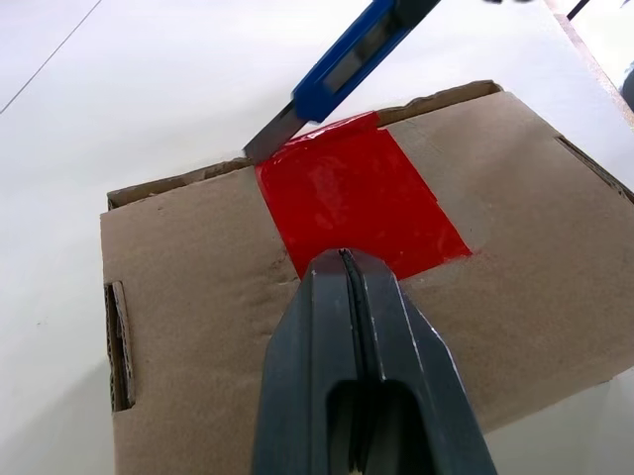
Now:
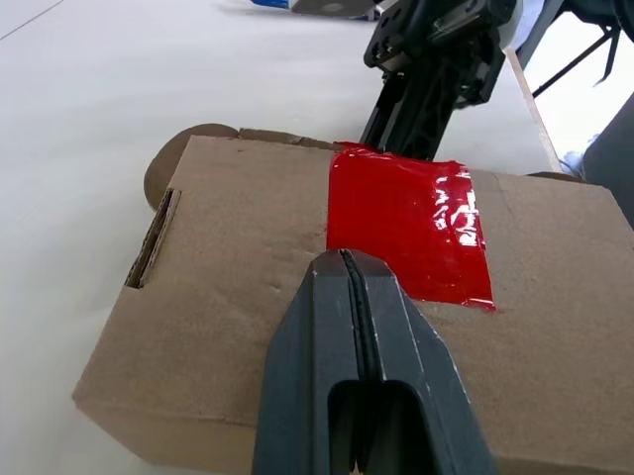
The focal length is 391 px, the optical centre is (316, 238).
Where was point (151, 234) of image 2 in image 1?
on the gripper
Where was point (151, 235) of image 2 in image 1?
on the gripper
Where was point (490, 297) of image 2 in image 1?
moved
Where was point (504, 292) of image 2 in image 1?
moved
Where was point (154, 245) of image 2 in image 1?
on the gripper
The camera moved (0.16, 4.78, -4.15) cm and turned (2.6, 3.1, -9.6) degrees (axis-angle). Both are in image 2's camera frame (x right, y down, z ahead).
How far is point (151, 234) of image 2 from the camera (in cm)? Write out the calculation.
In image 1: it moves with the camera, so can't triangulate
Depth by eye ≈ 10.8 cm
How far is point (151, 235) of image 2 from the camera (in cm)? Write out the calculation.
In image 1: it moves with the camera, so can't triangulate
Depth by eye ≈ 10.8 cm
